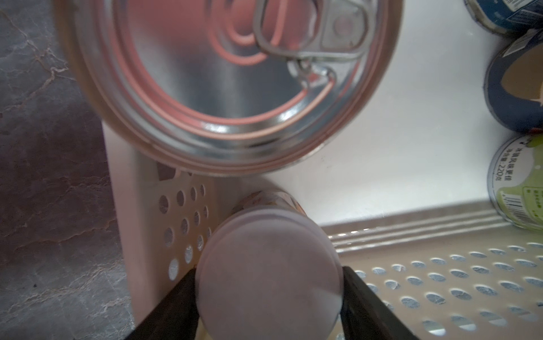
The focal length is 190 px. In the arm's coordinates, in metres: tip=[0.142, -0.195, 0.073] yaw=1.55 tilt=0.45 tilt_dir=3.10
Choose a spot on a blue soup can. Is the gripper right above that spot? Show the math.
Blue soup can: at (495, 18)
Spot straight below the gripper: (269, 276)
Error right in the image ~ 0.175 m
Error up in the image ~ 0.158 m
Image right, in the arm's axes = (cos(yaw), sin(yaw)) = (cos(1.55), sin(1.55)) = (0.021, 1.000)
Image up, in the arm's axes = (-sin(yaw), cos(yaw)) = (-1.000, 0.021)
Move = error right * image right + error up * image up = 0.175 * (0.021, 1.000) + 0.158 * (-1.000, 0.021) = (-0.154, 0.178) m
Goal = tip + move = (0.142, -0.195) + (-0.154, 0.178) = (-0.012, -0.017) m
Distance to move = sqrt((-0.154)**2 + 0.178**2) = 0.235 m
Lined up (within 0.02 m)? 0.235 >= 0.02, so no
